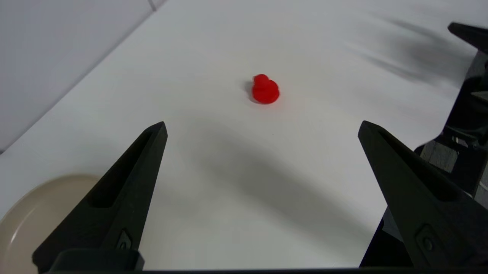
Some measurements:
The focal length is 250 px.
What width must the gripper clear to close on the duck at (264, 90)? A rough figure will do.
~5 cm
